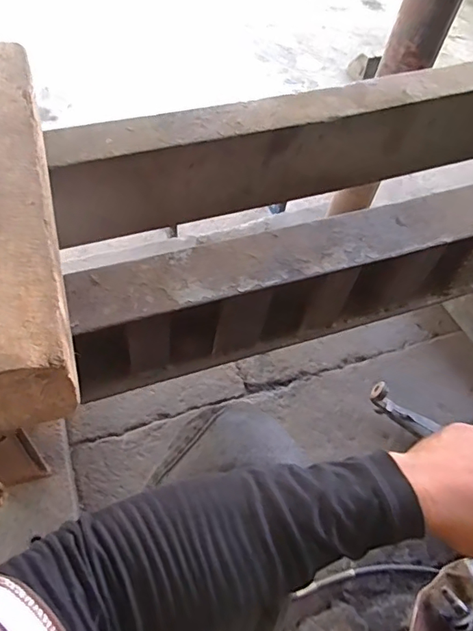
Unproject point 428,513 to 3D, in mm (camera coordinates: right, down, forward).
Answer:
(120, 124, 318)

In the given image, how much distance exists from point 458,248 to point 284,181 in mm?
236

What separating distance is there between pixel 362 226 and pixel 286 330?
13.3 centimetres

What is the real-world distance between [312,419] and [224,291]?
60.6cm

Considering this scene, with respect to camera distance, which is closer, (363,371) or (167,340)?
(167,340)

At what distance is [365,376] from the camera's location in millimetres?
1032

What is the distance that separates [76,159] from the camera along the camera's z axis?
0.497 meters

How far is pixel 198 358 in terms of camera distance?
0.510 m

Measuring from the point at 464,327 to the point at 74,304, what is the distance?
0.966 meters

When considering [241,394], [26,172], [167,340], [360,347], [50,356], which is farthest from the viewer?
[360,347]

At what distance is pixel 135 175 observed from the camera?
1.797ft

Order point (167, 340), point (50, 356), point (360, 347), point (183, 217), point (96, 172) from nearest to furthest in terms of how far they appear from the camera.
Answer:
point (50, 356), point (167, 340), point (96, 172), point (183, 217), point (360, 347)

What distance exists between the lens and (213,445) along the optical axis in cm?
38.8

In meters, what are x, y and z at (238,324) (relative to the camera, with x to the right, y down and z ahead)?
(0.001, 0.009, 0.491)

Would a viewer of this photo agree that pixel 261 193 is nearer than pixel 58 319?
No

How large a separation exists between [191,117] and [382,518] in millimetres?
466

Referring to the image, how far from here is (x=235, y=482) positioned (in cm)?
33.2

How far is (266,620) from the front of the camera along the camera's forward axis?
15.00 inches

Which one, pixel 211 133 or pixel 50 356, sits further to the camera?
pixel 211 133

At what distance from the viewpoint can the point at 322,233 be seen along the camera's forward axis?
1.542 feet

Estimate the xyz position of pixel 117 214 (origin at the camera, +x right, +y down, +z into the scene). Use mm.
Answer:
(-146, -124, 579)

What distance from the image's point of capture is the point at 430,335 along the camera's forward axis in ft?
3.768

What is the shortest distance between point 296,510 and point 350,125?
0.481 m
